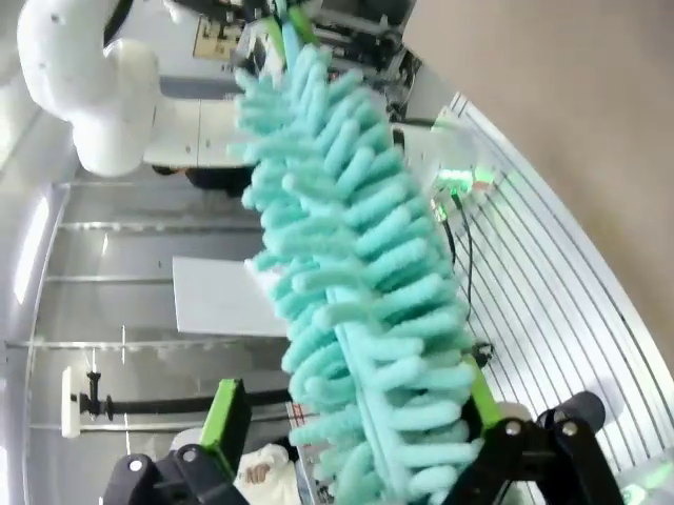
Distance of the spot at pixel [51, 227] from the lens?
I'd estimate 2.635 m.
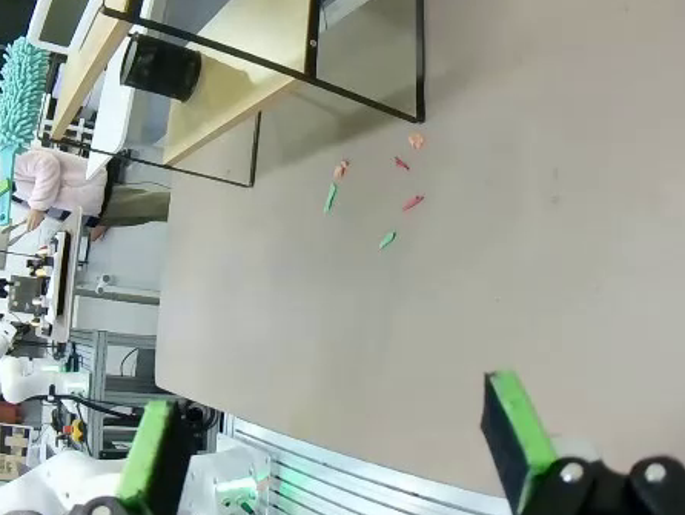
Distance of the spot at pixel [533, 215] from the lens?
I'd estimate 0.472 m.
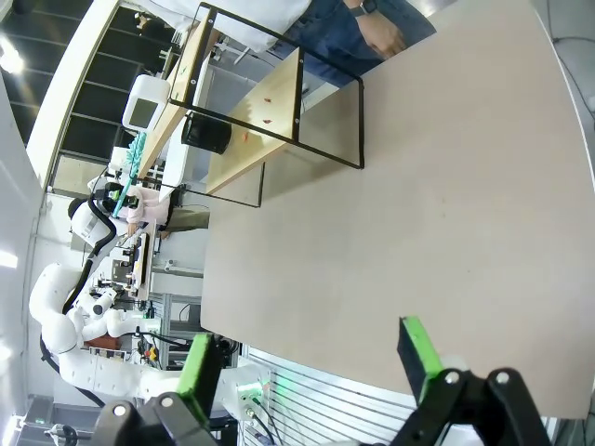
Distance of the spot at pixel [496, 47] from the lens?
I'd estimate 0.387 m.
